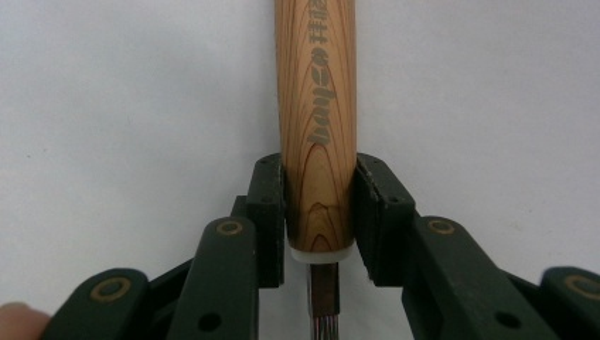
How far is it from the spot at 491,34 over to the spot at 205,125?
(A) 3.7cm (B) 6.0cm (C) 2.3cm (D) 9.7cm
(D) 9.7cm
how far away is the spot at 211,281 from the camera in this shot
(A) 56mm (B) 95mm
(A) 56mm
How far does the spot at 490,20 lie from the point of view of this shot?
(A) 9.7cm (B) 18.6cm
(A) 9.7cm
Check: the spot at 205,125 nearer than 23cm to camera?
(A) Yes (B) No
(A) Yes
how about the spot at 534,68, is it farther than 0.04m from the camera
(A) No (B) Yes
(B) Yes
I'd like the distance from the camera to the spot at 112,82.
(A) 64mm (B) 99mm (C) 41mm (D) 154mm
(B) 99mm
